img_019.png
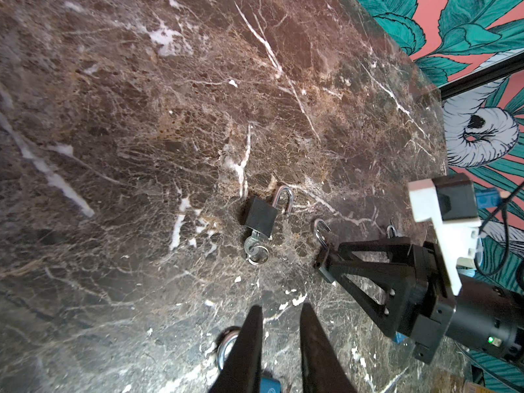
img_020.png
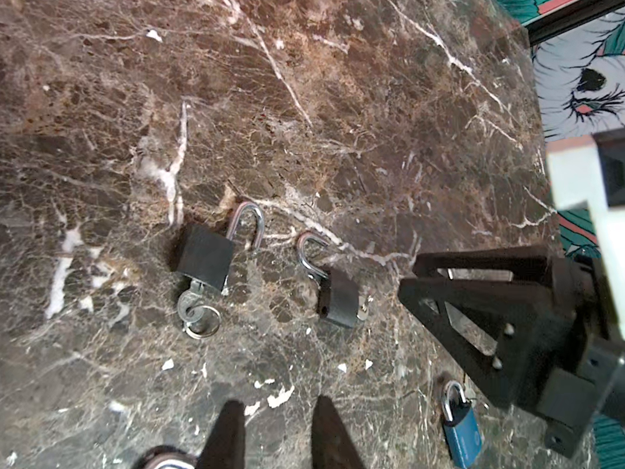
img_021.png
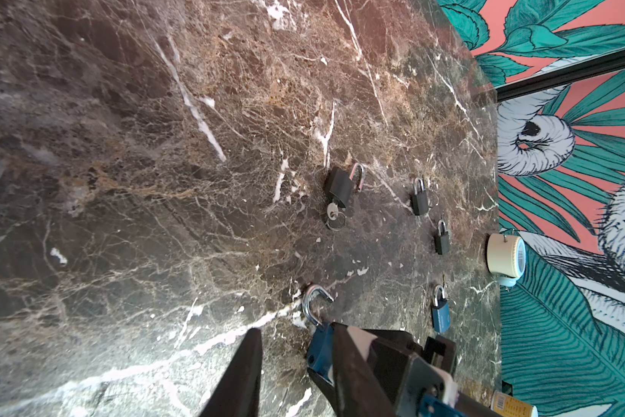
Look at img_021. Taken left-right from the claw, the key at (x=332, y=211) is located 0.04 m to the right.
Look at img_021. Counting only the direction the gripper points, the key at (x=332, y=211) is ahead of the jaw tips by 0.16 m.
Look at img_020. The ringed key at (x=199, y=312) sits 0.22 m from the camera.
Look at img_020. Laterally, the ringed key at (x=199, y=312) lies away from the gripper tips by 0.04 m to the left.
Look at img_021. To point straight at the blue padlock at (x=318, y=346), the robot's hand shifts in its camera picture down.
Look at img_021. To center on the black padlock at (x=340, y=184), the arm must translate right.
